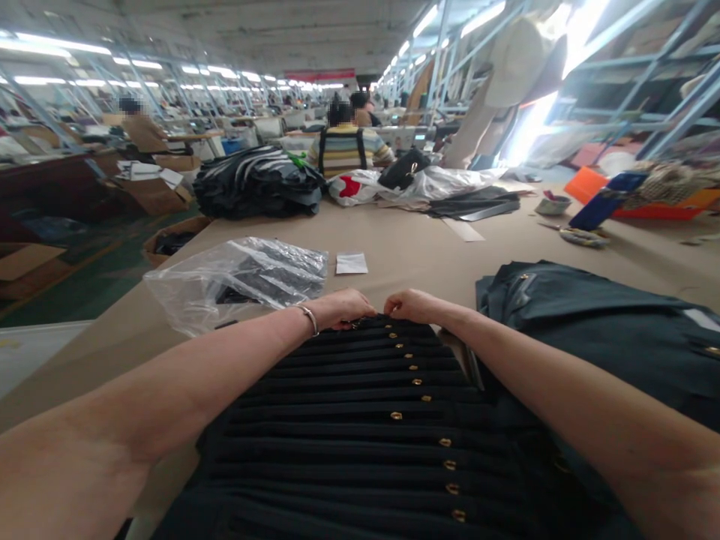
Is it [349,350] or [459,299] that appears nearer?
[349,350]

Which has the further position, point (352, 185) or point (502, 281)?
point (352, 185)

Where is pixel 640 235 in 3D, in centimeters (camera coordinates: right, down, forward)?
(80.8, -13.2, 72.2)

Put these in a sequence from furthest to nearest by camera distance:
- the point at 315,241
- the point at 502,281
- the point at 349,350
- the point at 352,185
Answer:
1. the point at 352,185
2. the point at 315,241
3. the point at 502,281
4. the point at 349,350

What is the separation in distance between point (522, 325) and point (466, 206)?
0.666 meters

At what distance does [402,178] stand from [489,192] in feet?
1.170

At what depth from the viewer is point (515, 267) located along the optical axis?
49.7cm

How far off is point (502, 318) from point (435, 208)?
0.605m

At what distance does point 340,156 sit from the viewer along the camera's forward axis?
1.440 metres

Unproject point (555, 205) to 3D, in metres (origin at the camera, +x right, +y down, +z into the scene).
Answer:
(0.638, -0.282, 0.811)

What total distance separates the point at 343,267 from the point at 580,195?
3.454 ft

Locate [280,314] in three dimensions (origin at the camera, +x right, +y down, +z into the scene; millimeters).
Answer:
(-89, 65, 254)

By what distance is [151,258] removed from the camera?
93.2cm

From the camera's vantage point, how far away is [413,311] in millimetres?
348

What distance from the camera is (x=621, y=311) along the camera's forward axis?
0.352 metres

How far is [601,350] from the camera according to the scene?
317 millimetres

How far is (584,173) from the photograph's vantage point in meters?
0.920

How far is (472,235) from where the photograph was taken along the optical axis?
2.365 ft

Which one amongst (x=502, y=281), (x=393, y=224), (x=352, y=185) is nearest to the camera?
(x=502, y=281)

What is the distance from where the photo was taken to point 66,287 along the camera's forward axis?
1.835m

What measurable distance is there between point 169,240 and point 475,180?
4.484ft

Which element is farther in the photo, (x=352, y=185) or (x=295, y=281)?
(x=352, y=185)

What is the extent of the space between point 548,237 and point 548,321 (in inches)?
19.71
